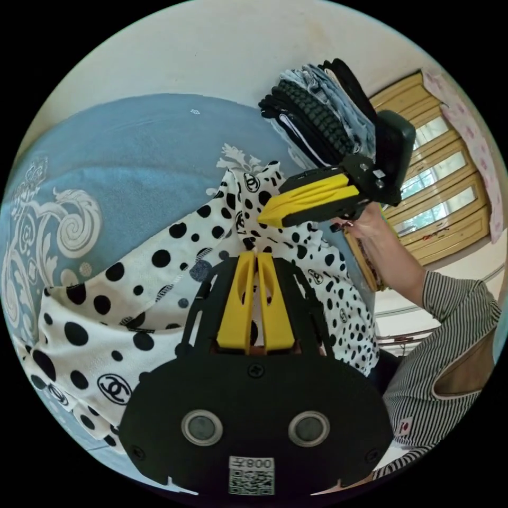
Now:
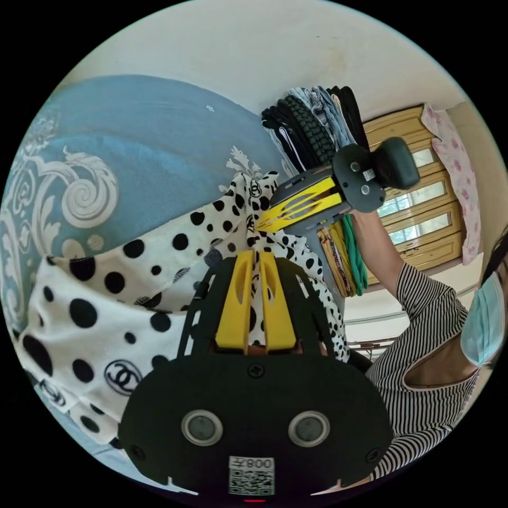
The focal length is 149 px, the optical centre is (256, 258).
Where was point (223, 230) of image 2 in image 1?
[212, 237]
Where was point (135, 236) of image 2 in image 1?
[117, 259]
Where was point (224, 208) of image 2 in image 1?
[210, 213]
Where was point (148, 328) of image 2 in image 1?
[132, 347]
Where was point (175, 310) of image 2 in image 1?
[159, 329]
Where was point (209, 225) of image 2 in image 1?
[194, 235]
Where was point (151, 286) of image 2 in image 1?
[134, 306]
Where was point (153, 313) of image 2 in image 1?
[135, 333]
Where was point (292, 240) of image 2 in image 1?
[305, 236]
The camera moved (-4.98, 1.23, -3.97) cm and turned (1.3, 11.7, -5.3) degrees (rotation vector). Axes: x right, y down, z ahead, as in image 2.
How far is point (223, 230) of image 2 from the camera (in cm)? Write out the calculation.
Same point in image 1: (212, 237)
Lens distortion: small
With the camera's turn undone = (212, 237) rotated by (-1.3, -11.7, 5.3) degrees = (179, 233)
Parallax in x = 179 - 223 = -44 px
Pixels from centre = 179 - 256 = -77 px
Depth = (focal length * move right - pixels from centre * move ahead) / parallax = (149 * (-4.98) - (-77) * (-3.97)) / (-44) = (-742.02 - 305.69) / (-44) = -1047.71 / (-44) = 23.8 cm
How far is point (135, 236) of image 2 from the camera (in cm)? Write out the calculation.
Same point in image 1: (117, 259)
Lens distortion: too large to triangulate
Depth: about 13.5 cm
